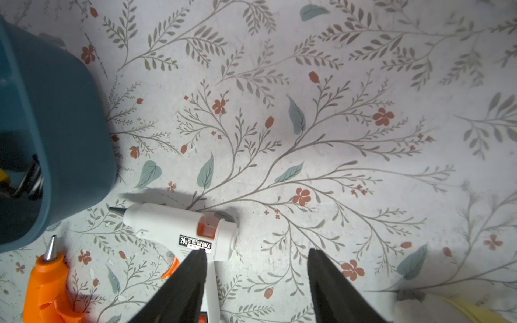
Prompt: If you want to line up with the orange gun seen at [47, 307], is it a left or a right move?
a. left
b. right
Response: a

Prompt: Distance the end effector must still advance to draw even with the white glue gun seen at [185, 230]?
a. 1.6 cm
b. 5.1 cm
c. 0.9 cm
d. 2.9 cm
Response: b

Prompt: In the eye-in-hand camera, how far vertically is the orange gun seen at [47, 307] from the gripper's approach line?
a. down: 12.8 cm
b. up: 12.8 cm
Response: a

